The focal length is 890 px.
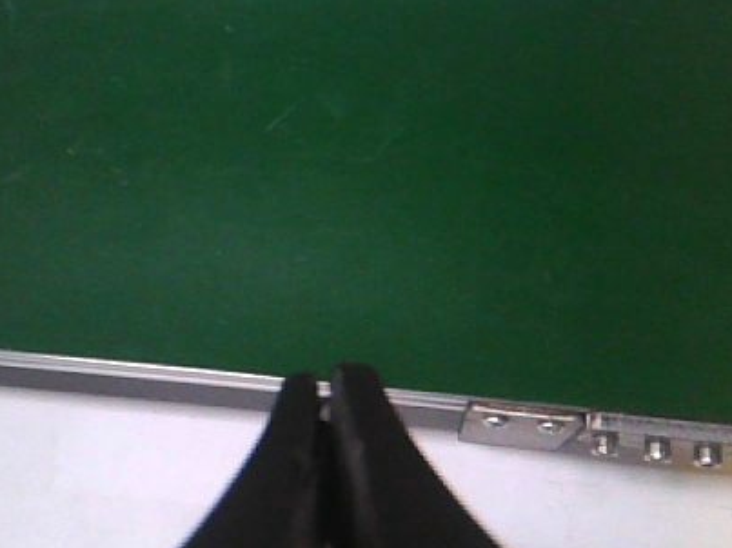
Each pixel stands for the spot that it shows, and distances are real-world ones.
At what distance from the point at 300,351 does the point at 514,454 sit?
0.101m

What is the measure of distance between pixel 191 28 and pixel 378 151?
8.2cm

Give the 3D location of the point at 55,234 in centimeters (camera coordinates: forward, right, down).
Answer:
(28.6, -10.0, -1.3)

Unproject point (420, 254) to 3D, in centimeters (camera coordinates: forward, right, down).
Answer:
(27.9, 1.7, -0.6)

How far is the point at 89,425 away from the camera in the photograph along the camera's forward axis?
1.112ft

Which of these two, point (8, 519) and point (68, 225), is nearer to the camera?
point (68, 225)

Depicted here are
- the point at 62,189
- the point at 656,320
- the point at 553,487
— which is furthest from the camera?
the point at 553,487

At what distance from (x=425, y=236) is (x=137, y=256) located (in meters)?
0.092

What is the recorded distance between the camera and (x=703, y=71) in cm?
29.3

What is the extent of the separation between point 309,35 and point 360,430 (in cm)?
22.9

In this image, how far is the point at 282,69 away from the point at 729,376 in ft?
0.550

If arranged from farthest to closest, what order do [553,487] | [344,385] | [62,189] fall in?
1. [553,487]
2. [62,189]
3. [344,385]

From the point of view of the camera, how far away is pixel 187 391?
0.954ft

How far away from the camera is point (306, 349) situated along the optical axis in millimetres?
272

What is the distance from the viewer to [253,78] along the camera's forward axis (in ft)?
0.981

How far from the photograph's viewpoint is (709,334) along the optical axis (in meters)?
0.268

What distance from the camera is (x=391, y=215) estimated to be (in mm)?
283

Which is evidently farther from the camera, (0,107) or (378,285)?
(0,107)

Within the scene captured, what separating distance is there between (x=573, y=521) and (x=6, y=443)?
0.207m

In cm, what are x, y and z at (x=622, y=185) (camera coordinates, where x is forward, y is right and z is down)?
(28.3, 8.0, -2.8)

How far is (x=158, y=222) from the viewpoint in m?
0.286

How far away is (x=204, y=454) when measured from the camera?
1.097ft

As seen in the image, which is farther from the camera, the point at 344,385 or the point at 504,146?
the point at 504,146
